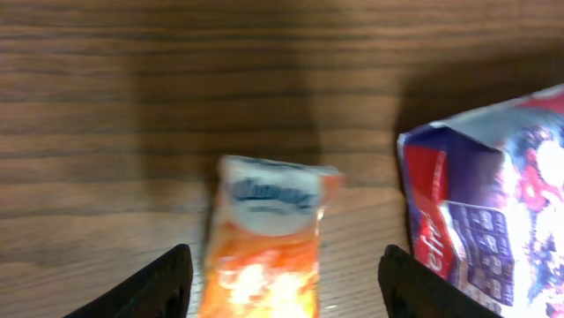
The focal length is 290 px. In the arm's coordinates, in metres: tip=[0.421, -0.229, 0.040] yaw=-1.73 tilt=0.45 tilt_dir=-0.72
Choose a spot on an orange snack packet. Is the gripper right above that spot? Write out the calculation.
Orange snack packet: pixel (275, 195)
Going straight down, the gripper lands at: (273, 246)
Error right in the picture: about 0.001 m
Error up in the picture: about 0.018 m
Picture right, in the arm's axes = (cos(yaw), sin(yaw)) = (cos(-1.73), sin(-1.73)) = (-0.159, -0.987)
Picture up, in the arm's axes = (-sin(yaw), cos(yaw)) = (0.987, -0.159)
Move = error right * picture right + error up * picture up = 0.001 * (-0.159, -0.987) + 0.018 * (0.987, -0.159) = (0.018, -0.004) m
New position = tip + move = (0.421, -0.229) + (0.018, -0.004) = (0.439, -0.233) m
Length of the move = sqrt(0.018^2 + (-0.004)^2) = 0.018 m
Lined up (within 0.02 m)? 0.018 < 0.02, so yes
